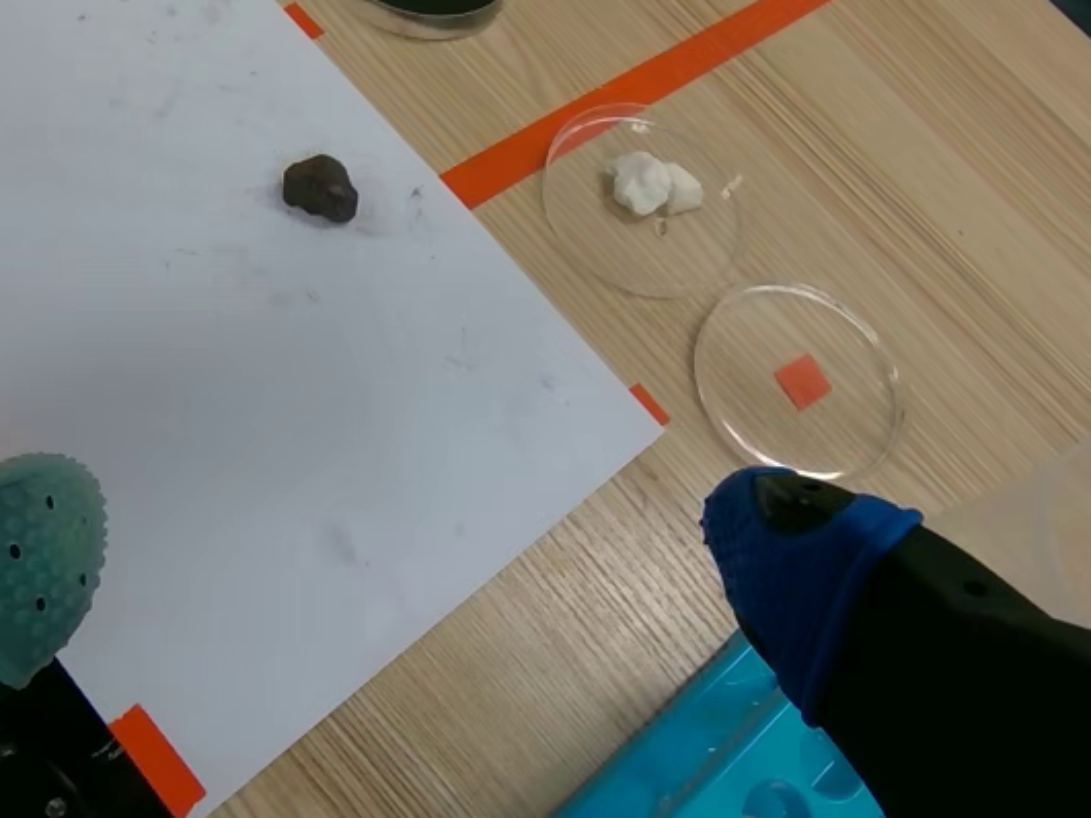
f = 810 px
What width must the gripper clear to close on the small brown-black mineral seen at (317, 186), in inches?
Something like 1.1 inches.

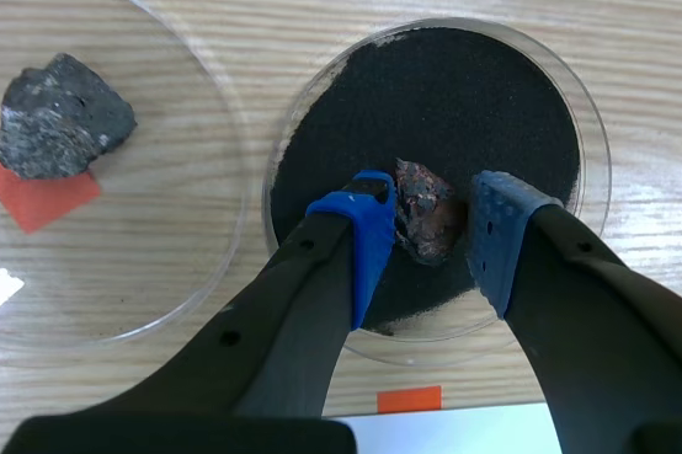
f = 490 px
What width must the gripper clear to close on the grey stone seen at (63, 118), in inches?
Something like 1.0 inches.

